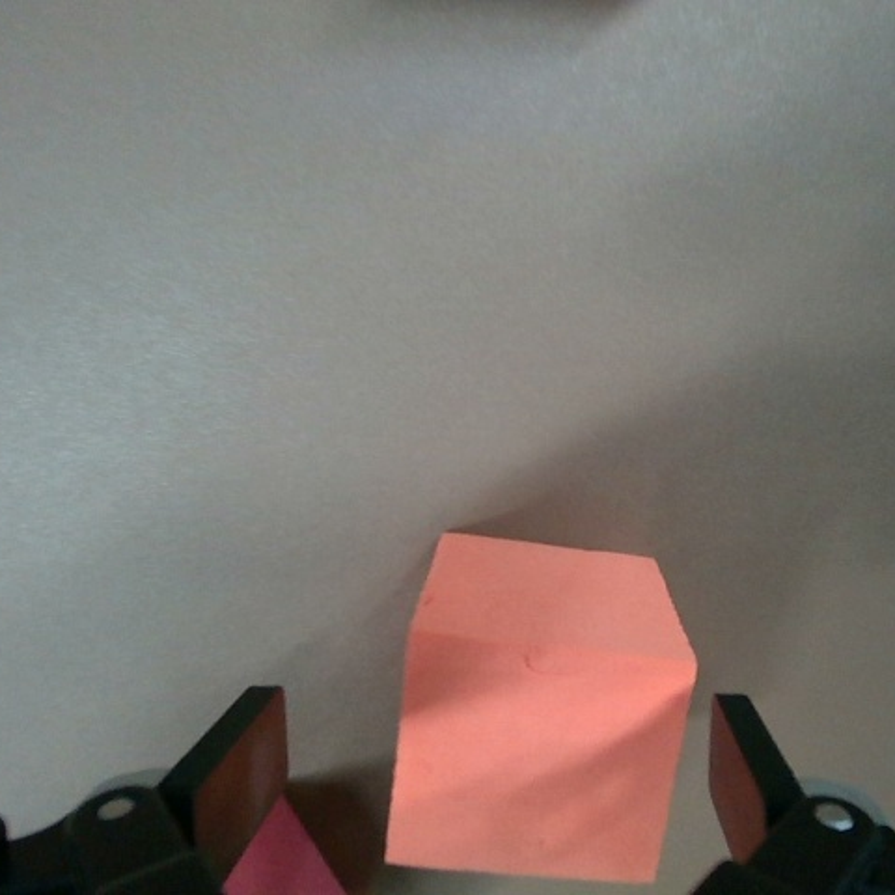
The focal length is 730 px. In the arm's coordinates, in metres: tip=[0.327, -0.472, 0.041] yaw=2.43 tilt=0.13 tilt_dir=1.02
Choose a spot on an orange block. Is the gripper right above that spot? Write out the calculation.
Orange block: at (539, 729)
Spot straight below the gripper: (499, 728)
Offset right in the picture ≈ 0.010 m
Offset up in the picture ≈ 0.007 m
Picture right, in the arm's axes = (cos(yaw), sin(yaw)) = (cos(2.43), sin(2.43)) = (-0.757, 0.653)
Picture up, in the arm's axes = (-sin(yaw), cos(yaw)) = (-0.653, -0.757)
Move = offset right × picture right + offset up × picture up = 0.010 × (-0.757, 0.653) + 0.007 × (-0.653, -0.757) = (-0.012, 0.001) m
Target = tip + move = (0.327, -0.472) + (-0.012, 0.001) = (0.315, -0.471) m
Length of the move = √((-0.012)² + 0.001²) = 0.012 m
Lined up (within 0.02 m)? 0.012 < 0.02, so yes
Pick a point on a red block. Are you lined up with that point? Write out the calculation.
Red block: at (278, 860)
Spot straight below the gripper: (499, 728)
Offset right in the picture ≈ -0.067 m
Offset up in the picture ≈ -0.063 m
Picture right, in the arm's axes = (cos(yaw), sin(yaw)) = (cos(2.43), sin(2.43)) = (-0.757, 0.653)
Picture up, in the arm's axes = (-sin(yaw), cos(yaw)) = (-0.653, -0.757)
Move = offset right × picture right + offset up × picture up = -0.067 × (-0.757, 0.653) + (-0.063) × (-0.653, -0.757) = (0.092, 0.004) m
Target = tip + move = (0.327, -0.472) + (0.092, 0.004) = (0.419, -0.468) m
Length of the move = √(0.092² + 0.004²) = 0.092 m
Lined up (within 0.02 m)? 0.092 ≥ 0.02, so no
